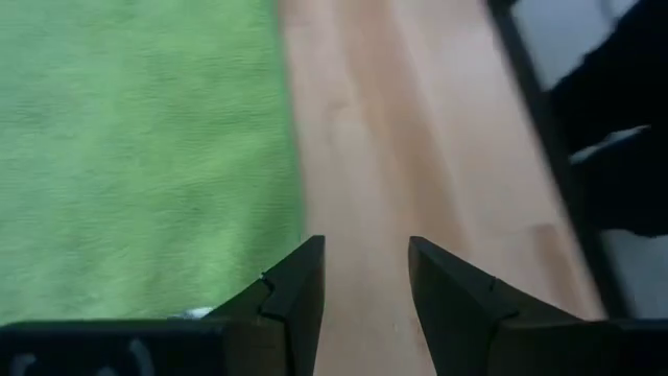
- the green towel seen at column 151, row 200 in-plane gripper correction: 0.081 meters to the left, then 0.008 meters up.
- the green towel depth estimate: 0.129 meters.
